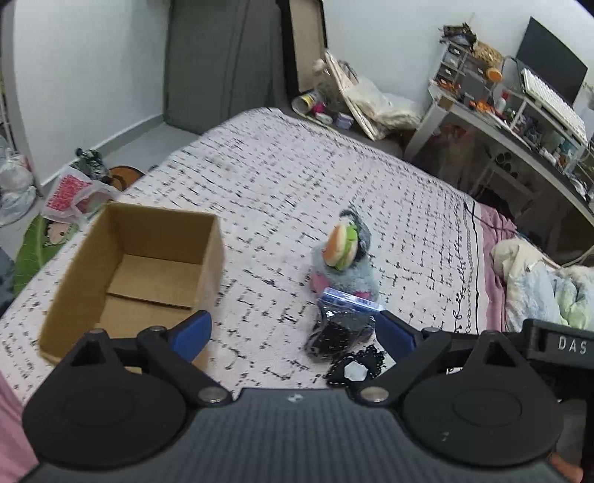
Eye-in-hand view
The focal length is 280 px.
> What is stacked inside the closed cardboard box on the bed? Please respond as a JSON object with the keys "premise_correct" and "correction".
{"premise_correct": false, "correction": "The cardboard box on the bed is open, and it appears to be empty."}
> depth of the patterned bedspread at <297, 178>
Roughly is fine. Use a full sentence.
The patterned bedspread at <297, 178> sits 53 cm from the camera.
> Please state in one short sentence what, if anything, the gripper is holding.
The gripper is open and does not appear to be holding anything.
> camera to the gray plush toy at <343, 273> distance pls
Roughly is fine. Use a full sentence.
Looking through the camera, the gray plush toy at <343, 273> is about 31 cm away.
> how far away is pixel <238, 177> from the gray plush toy at <343, 273>
Roughly is fine. Use a full sentence.
Going straight from the gray plush toy at <343, 273> to pixel <238, 177> covers 29 cm.
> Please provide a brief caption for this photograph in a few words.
Robotic gripper above a cluttered bed
